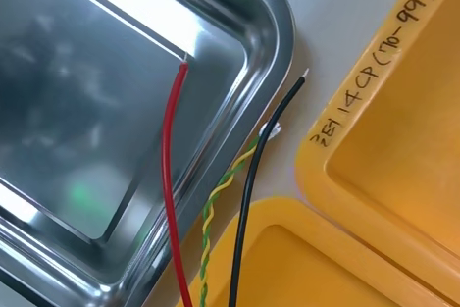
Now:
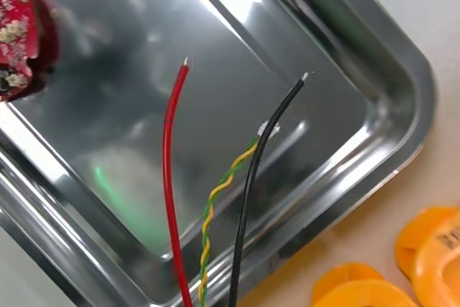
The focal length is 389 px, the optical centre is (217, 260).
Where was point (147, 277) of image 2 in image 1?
[92, 260]
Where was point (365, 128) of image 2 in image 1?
[246, 63]
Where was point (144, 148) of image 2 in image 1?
[56, 139]
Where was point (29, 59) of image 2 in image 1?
out of view
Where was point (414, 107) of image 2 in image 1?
[274, 26]
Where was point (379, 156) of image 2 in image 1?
[258, 83]
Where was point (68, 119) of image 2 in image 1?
out of view
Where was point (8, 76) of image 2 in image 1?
out of view
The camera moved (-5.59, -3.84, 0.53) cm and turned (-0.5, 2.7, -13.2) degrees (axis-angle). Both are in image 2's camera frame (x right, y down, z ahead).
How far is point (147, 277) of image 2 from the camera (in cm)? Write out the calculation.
Same point in image 1: (92, 260)
Lens distortion: small
Without the rotation = (92, 260) rotated by (0.5, -2.7, 13.2) degrees = (75, 225)
Disparity in x = 75 - 147 = -72 px
Pixels from centre = 75 - 217 = -142 px
Depth = (focal length * move right - pixels from centre * move ahead) / disparity = (389 * (-5.59) - (-142) * 0.53) / (-72) = (-2174.51 - (-75.26)) / (-72) = -2099.25 / (-72) = 29.2 cm
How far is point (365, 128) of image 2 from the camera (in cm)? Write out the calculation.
Same point in image 1: (246, 63)
Lens distortion: small
Without the rotation = (246, 63) rotated by (0.5, -2.7, 13.2) degrees = (272, 70)
Disparity in x = 272 - 365 = -93 px
Pixels from centre = 272 - 217 = 55 px
Depth = (focal length * move right - pixels from centre * move ahead) / disparity = (389 * (-5.59) - 55 * 0.53) / (-93) = (-2174.51 - 29.15) / (-93) = -2203.66 / (-93) = 23.7 cm
